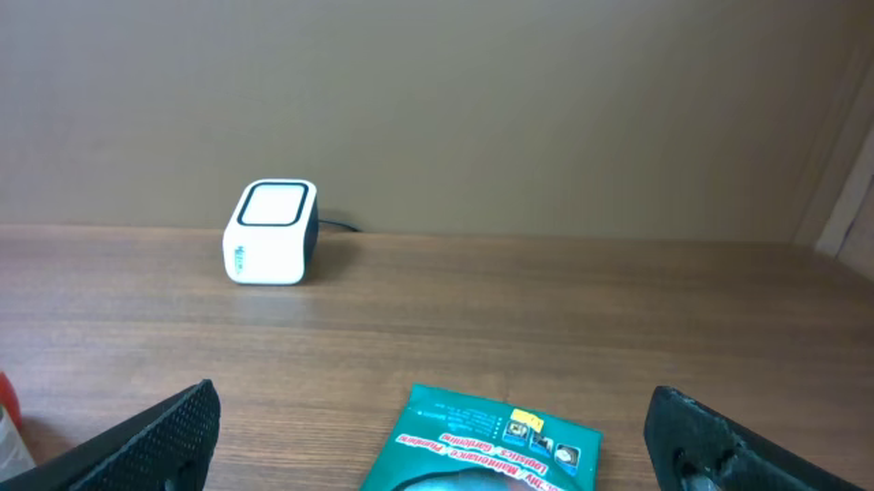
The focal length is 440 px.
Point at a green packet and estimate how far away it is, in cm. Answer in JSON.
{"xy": [469, 442], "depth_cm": 28.2}
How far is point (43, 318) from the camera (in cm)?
43.5
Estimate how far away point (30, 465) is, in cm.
27.2
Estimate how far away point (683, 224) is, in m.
0.64
